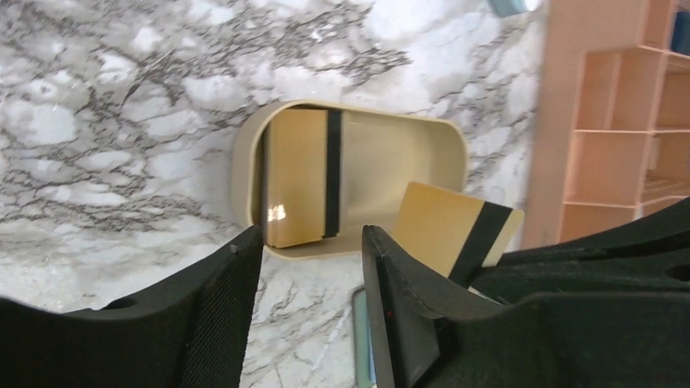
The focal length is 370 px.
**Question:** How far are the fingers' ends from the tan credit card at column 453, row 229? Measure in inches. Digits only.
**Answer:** 3

